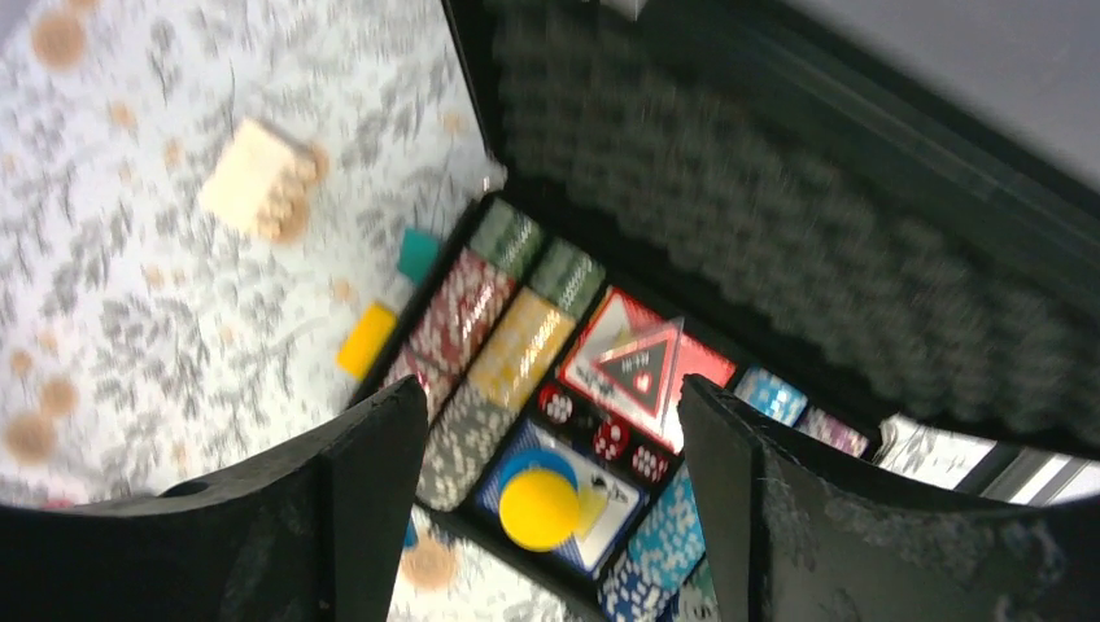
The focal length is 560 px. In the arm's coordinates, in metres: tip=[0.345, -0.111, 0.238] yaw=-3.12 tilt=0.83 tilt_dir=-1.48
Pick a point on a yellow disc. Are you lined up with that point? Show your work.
Yellow disc: at (540, 502)
Going straight down, the gripper lands at: (581, 330)
Error right in the picture ≈ -0.025 m
Error up in the picture ≈ -0.106 m
Picture right, in the arm's axes = (cos(yaw), sin(yaw)) = (cos(-3.12), sin(-3.12)) = (-1.000, -0.022)
Picture up, in the arm's axes = (-sin(yaw), cos(yaw)) = (0.022, -1.000)
Move = error right × picture right + error up × picture up = -0.025 × (-1.000, -0.022) + (-0.106) × (0.022, -1.000) = (0.023, 0.107) m
Goal = tip + move = (0.345, -0.111) + (0.023, 0.107) = (0.368, -0.004) m
Length of the move = √(0.023² + 0.107²) = 0.109 m
Lined up (within 0.02 m)? 0.109 ≥ 0.02, so no
